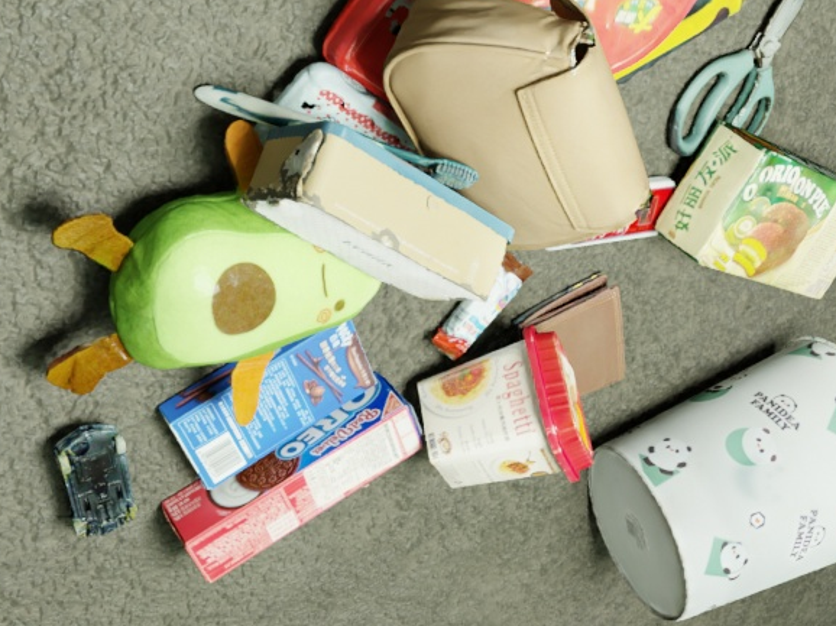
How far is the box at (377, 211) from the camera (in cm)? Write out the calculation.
Endpoints: (260, 138), (501, 272)
Actual size ~ 18.1 cm
Apparent size = sqrt((501 - 260)**2 + (272 - 138)**2) = 276 px
Focal length ~ 1330 px
Distance = focal length * actual size / apparent size = 1330 * 18.1 / 276 = 87.2 cm
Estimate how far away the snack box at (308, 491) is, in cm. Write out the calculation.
Endpoints: (183, 546), (411, 406)
Actual size ~ 21.5 cm
Apparent size = sqrt((411 - 183)**2 + (546 - 406)**2) = 268 px
Distance = focal length * actual size / apparent size = 1330 * 21.5 / 268 = 106.7 cm
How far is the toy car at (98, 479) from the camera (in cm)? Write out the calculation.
Endpoints: (82, 424), (110, 531)
Actual size ~ 8.1 cm
Apparent size = sqrt((110 - 82)**2 + (531 - 424)**2) = 111 px
Distance = focal length * actual size / apparent size = 1330 * 8.1 / 111 = 97.1 cm
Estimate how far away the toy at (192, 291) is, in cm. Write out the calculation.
Endpoints: (47, 379), (378, 282)
Actual size ~ 23.4 cm
Apparent size = sqrt((378 - 47)**2 + (379 - 282)**2) = 345 px
Distance = focal length * actual size / apparent size = 1330 * 23.4 / 345 = 90.2 cm
